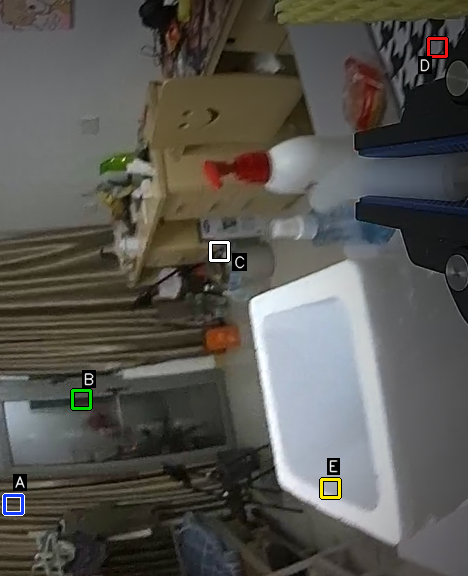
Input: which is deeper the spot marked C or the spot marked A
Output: The spot marked A.
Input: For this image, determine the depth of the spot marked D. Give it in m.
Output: About 0.33 metres.
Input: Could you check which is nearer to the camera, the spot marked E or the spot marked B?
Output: The spot marked E.
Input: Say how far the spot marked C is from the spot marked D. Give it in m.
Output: About 2.35 metres.
